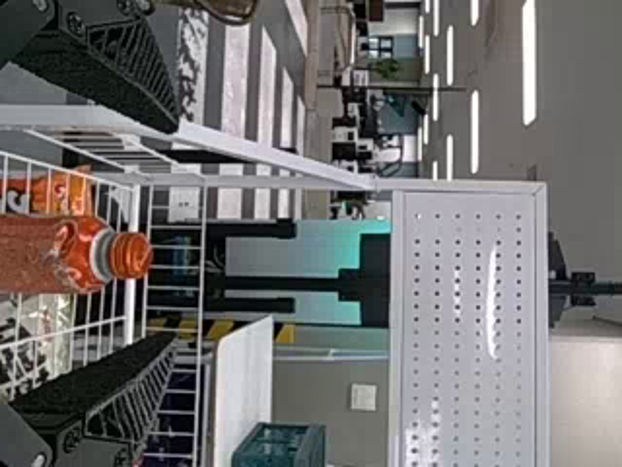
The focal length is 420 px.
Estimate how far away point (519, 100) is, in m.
4.267
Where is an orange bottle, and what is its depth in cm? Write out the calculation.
Position in the image: (57, 255)
Edges: (71, 216), (71, 292)
Apparent size = 292 - 216 = 76 px
True size ≈ 5.9 cm
Distance from the camera = focal length * true size / apparent size = 420 * 5.9 / 76 = 32.6 cm
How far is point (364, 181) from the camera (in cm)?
52.2
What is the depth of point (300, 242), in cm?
229.9
